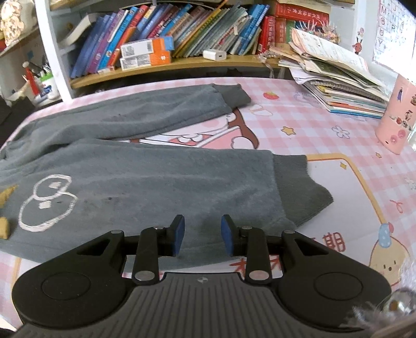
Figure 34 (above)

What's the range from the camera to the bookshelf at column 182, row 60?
It's about 49.8 centimetres away.
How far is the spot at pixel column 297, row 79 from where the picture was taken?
It's roughly 37.8 centimetres from the lens.
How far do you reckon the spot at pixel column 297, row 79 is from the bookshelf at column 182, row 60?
approx 32.3 centimetres
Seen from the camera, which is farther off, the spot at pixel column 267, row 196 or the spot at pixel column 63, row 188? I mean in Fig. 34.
It's the spot at pixel column 63, row 188.
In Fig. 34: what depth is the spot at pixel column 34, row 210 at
I'd say 20.6 centimetres.
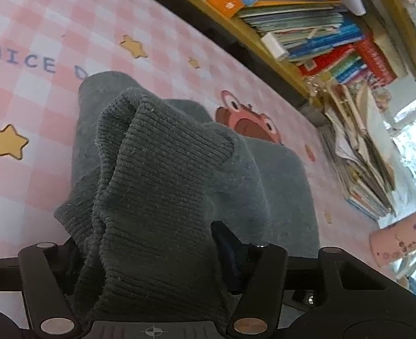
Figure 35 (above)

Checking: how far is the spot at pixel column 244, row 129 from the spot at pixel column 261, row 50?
Close to 22.7 centimetres.
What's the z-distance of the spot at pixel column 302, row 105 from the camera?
The camera is 73.2 centimetres from the spot at pixel column 302, row 105.
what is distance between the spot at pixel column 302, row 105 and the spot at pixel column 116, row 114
Looks like 67.1 centimetres.
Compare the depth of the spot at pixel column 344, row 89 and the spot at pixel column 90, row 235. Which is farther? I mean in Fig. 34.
The spot at pixel column 344, row 89.
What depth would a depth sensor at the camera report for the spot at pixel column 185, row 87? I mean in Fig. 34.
Its depth is about 40.0 centimetres.
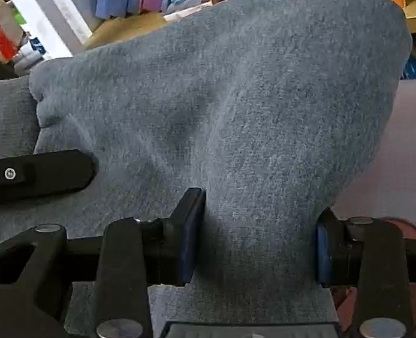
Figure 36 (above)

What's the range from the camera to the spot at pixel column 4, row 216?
18.3 centimetres or so.
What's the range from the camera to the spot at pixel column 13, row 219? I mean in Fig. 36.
Around 18.1 centimetres.
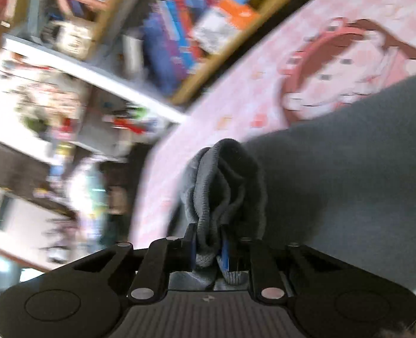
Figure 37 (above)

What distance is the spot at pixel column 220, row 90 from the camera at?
The spot at pixel column 220, row 90 sits about 37.2 centimetres away.
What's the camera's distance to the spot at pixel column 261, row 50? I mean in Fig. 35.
Roughly 58.6 centimetres.
